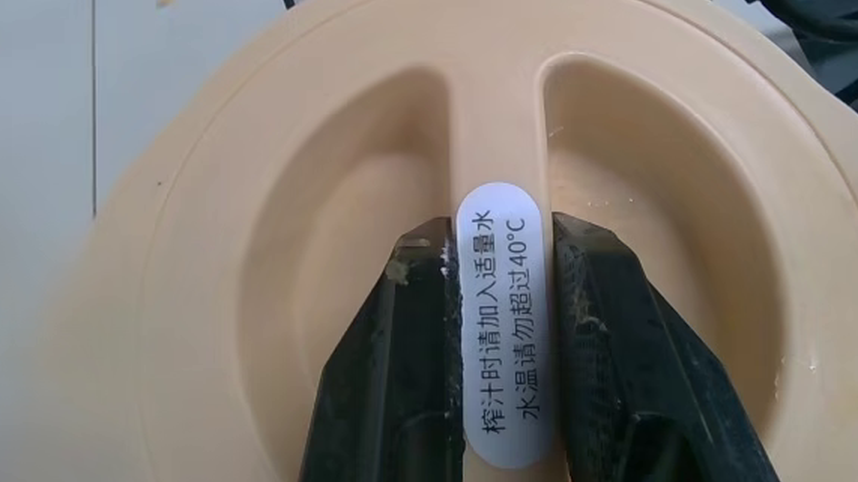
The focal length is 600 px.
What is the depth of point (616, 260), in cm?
7.9
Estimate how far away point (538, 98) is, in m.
0.103
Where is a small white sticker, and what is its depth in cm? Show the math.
Location: (508, 374)
Endpoints: (501, 183), (511, 467)
Apparent span = sqrt((511 - 501)^2 + (467 - 183)^2) = 284 px
Real span: about 4.1 cm
Distance = focal length * real span / apparent span = 600 * 4.1 / 284 = 8.7 cm
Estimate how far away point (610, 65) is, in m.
0.107
